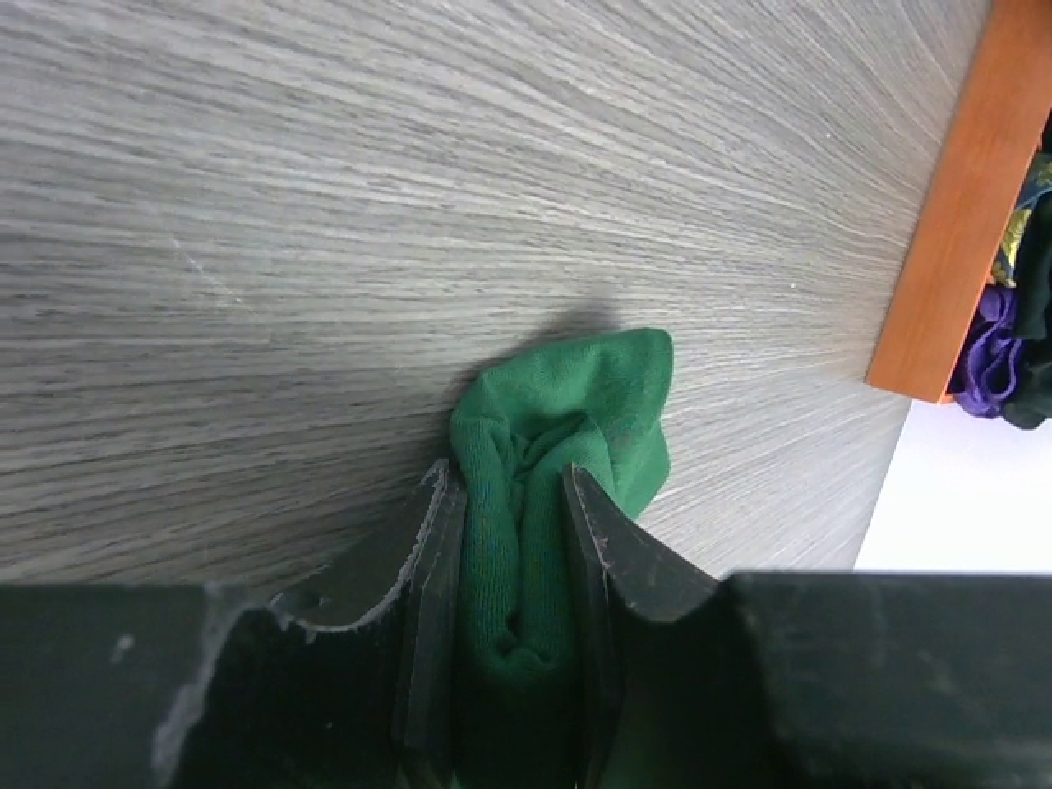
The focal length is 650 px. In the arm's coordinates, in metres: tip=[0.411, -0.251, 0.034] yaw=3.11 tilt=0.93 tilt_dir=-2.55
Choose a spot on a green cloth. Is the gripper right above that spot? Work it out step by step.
Green cloth: pixel (579, 401)
Where the gripper would land: (513, 477)
Error right in the picture ≈ 0.031 m
Error up in the picture ≈ 0.009 m
Picture right, in the arm's axes = (cos(yaw), sin(yaw)) = (cos(3.11), sin(3.11)) = (-1.000, 0.032)
Picture up, in the arm's axes = (-sin(yaw), cos(yaw)) = (-0.032, -1.000)
Move = error right × picture right + error up × picture up = 0.031 × (-1.000, 0.032) + 0.009 × (-0.032, -1.000) = (-0.031, -0.008) m
New position = tip + move = (0.411, -0.251) + (-0.031, -0.008) = (0.380, -0.259) m
Distance to move = √((-0.031)² + (-0.008)²) = 0.032 m
Lined up (within 0.02 m)? 0.032 ≥ 0.02, so no
